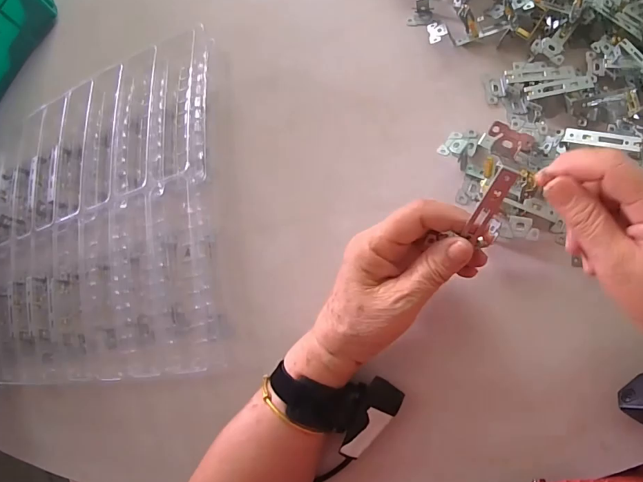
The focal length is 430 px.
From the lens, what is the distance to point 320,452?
0.33 metres

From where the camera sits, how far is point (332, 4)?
43.3 centimetres

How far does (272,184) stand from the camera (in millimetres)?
414

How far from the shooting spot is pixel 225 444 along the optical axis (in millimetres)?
310

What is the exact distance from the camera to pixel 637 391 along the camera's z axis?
239 mm

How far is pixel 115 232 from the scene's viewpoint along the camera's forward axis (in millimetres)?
416

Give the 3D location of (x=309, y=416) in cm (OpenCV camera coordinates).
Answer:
(-1.6, 13.1, 30.4)

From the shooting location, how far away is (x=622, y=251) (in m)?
0.19

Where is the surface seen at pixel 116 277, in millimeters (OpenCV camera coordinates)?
(-221, 41, 413)

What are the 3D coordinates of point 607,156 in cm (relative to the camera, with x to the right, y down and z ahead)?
(15.7, -4.6, 19.5)

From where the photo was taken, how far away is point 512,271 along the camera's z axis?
13.07 inches

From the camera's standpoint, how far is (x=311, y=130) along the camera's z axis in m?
0.41

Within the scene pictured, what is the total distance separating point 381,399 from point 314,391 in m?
0.06
